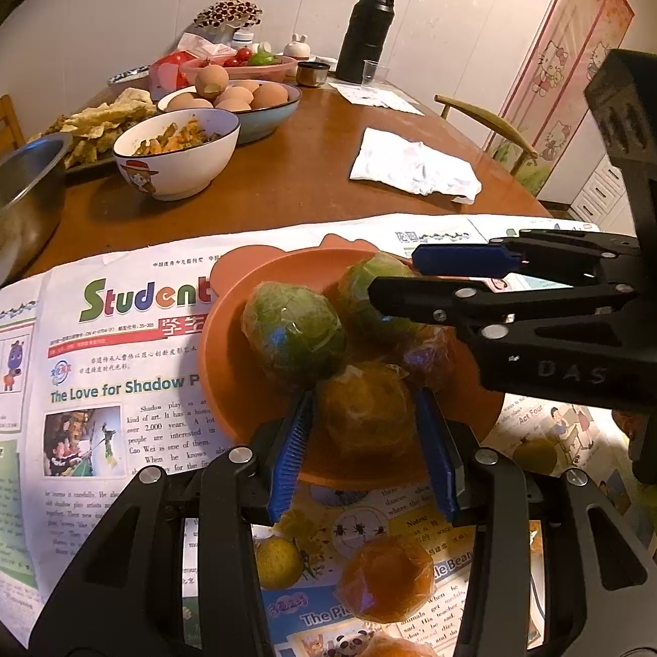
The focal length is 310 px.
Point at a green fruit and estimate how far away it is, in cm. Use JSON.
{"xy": [291, 325], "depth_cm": 12.7}
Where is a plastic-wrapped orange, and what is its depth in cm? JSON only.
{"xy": [387, 580], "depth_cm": 8.1}
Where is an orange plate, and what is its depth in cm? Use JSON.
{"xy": [241, 397], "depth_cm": 13.2}
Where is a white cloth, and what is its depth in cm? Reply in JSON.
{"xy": [412, 167], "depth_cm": 33.4}
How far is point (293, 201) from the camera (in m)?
0.248
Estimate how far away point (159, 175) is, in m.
0.174
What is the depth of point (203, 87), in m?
0.255
